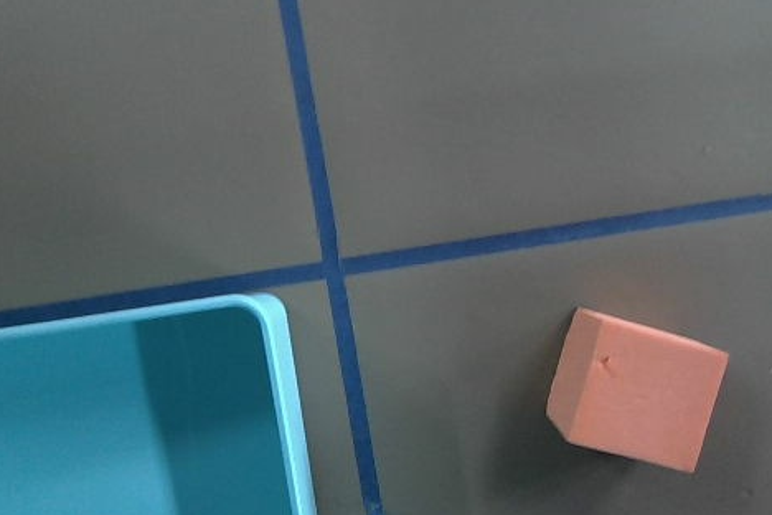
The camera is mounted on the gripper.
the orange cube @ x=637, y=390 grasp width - 7.9 centimeters
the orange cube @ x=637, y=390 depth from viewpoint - 36.2 centimeters
